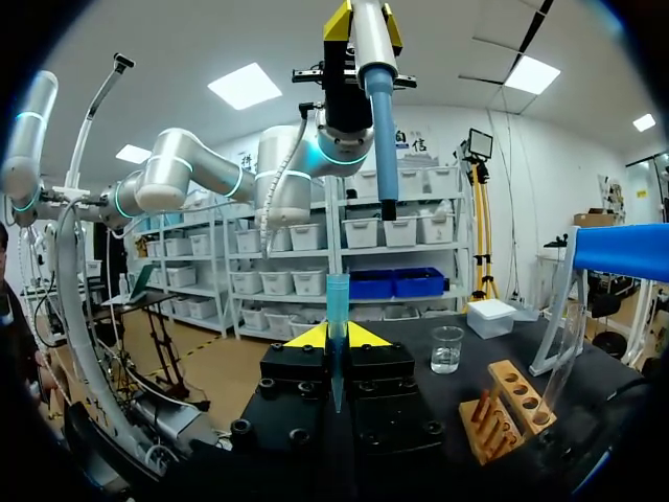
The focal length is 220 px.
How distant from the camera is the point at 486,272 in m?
1.71

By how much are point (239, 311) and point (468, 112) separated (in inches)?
144.75

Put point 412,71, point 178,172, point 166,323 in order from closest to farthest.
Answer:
point 178,172 < point 412,71 < point 166,323

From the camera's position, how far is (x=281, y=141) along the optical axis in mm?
336

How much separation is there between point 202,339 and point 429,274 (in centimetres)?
255.6

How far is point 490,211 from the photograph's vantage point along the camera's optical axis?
2.04 meters

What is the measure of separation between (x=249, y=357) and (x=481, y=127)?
3610 millimetres

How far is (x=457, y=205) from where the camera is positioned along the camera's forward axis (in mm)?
1944

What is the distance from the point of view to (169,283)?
2.47 meters

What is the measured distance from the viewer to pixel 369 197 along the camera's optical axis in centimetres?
181.0

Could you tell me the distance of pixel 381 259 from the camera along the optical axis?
7.668ft

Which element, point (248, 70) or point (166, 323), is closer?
point (248, 70)

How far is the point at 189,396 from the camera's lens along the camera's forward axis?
0.99 metres

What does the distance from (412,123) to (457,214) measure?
3.911ft

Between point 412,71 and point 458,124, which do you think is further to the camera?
point 458,124

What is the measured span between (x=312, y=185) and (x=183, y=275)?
2.13m

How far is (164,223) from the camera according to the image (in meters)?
2.50

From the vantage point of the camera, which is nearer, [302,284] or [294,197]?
[294,197]

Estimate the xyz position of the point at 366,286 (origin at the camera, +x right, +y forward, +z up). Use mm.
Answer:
(223, 1779, -343)

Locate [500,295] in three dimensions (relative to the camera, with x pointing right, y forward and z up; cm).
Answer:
(188.3, 202.4, -60.0)

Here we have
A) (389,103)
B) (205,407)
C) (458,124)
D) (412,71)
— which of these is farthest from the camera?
(458,124)

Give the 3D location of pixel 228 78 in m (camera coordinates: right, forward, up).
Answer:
(-1.047, 1.449, 1.562)

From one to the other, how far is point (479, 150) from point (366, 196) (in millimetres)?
1042
